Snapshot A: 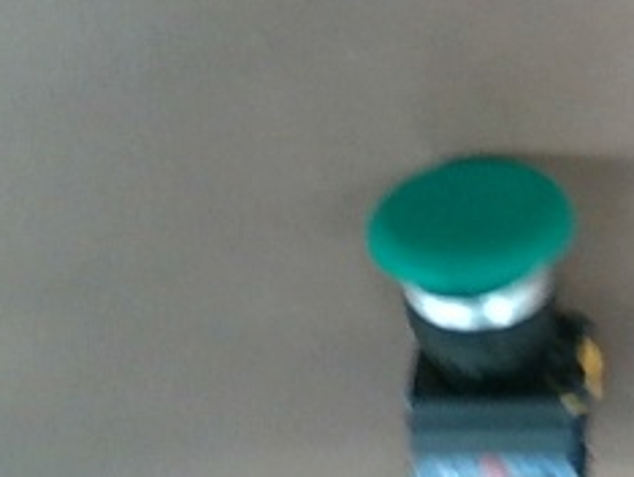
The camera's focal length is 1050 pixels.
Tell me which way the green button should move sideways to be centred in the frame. Left.
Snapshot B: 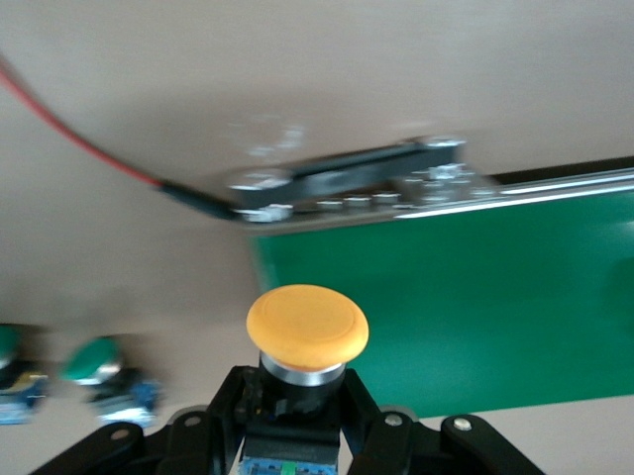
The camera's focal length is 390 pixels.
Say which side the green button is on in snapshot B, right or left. Left.
